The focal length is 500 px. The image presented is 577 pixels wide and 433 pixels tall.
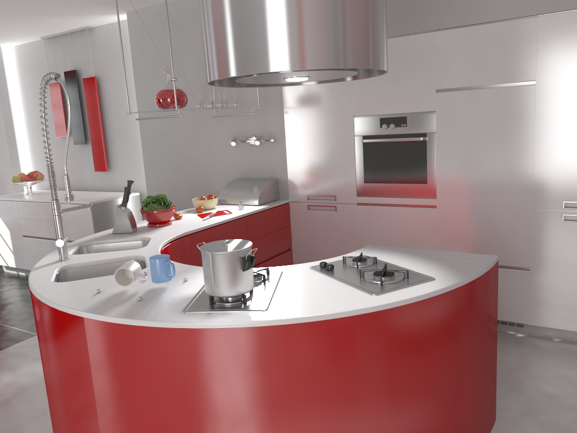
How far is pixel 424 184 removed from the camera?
3493 mm

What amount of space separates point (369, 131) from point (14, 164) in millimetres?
4675

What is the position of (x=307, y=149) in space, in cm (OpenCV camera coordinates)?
(15, -52, 392)

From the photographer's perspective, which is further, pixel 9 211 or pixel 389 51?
pixel 9 211

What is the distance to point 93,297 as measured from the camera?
1.94 meters

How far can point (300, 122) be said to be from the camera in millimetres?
3910

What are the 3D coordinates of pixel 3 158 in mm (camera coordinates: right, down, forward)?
(-3516, -718, 6155)

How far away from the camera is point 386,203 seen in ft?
12.0

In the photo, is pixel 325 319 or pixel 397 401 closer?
pixel 325 319

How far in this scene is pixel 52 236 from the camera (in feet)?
16.8

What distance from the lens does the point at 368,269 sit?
6.78 feet

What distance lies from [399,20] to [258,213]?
1665 mm

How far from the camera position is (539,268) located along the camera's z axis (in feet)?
10.5

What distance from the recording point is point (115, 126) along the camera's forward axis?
531 centimetres

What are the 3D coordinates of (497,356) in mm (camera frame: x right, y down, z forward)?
(1300, 866, 3102)

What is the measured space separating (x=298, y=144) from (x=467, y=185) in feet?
4.36

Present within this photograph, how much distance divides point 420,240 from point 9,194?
4745mm

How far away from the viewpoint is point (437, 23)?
3.25 meters

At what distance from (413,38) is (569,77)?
99 cm

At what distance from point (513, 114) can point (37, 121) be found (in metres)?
5.30

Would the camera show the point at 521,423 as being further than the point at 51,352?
Yes

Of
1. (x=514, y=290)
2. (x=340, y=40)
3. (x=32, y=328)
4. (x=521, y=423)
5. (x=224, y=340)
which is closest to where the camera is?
(x=340, y=40)

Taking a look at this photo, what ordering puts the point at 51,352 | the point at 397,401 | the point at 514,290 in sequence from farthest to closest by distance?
the point at 514,290, the point at 51,352, the point at 397,401
